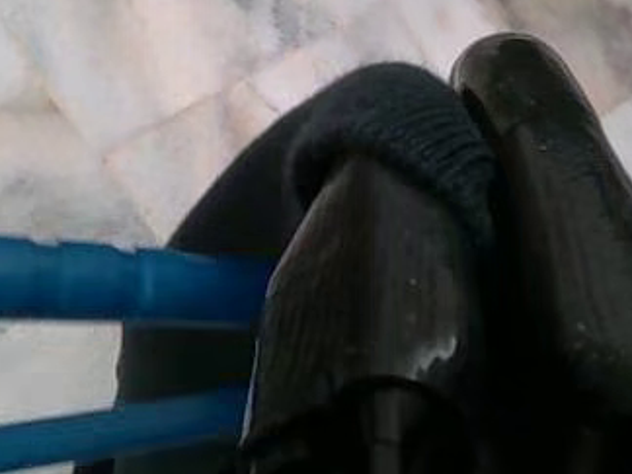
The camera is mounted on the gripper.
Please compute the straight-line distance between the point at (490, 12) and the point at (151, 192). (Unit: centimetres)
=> 51.8
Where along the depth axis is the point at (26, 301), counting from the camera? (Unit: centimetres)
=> 12.3
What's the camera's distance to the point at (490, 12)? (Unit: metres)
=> 1.037
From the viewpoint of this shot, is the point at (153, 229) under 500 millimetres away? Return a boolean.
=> false
